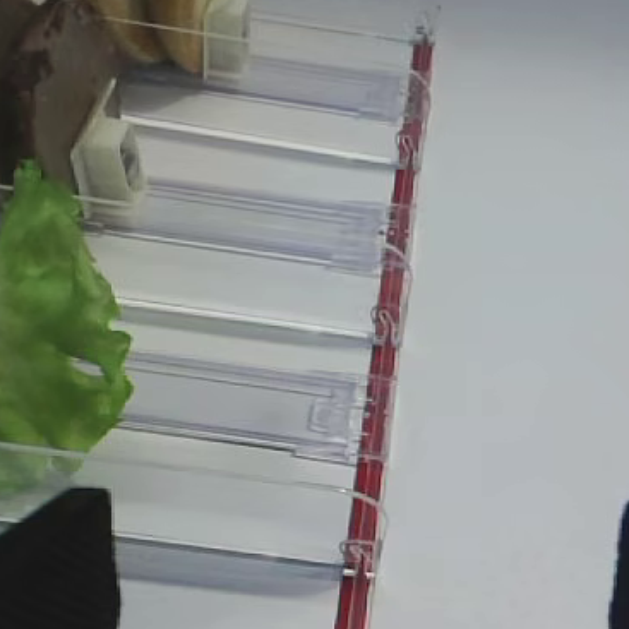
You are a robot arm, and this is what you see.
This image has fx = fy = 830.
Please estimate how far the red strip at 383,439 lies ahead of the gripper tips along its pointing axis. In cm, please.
To be level with the red strip at 383,439, the gripper must still advance 19.2 centimetres.

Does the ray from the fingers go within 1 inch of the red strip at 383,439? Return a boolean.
false

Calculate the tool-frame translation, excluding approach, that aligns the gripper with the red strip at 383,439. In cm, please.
The alignment correction needed for the red strip at 383,439 in the gripper frame is 0.4 centimetres to the right and 8.2 centimetres down.

